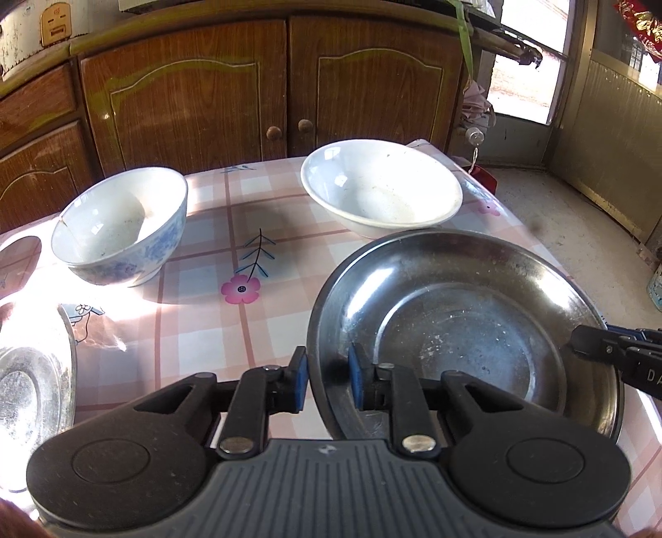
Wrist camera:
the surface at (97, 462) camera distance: 0.044 metres.
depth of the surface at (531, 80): 1.254 metres.
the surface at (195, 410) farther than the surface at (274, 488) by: 0.024 metres.
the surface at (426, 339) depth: 0.186 metres.
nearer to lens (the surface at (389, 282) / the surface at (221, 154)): The surface at (389, 282).
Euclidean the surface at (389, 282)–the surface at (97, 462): 0.190 metres.
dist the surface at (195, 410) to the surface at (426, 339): 0.150 metres.
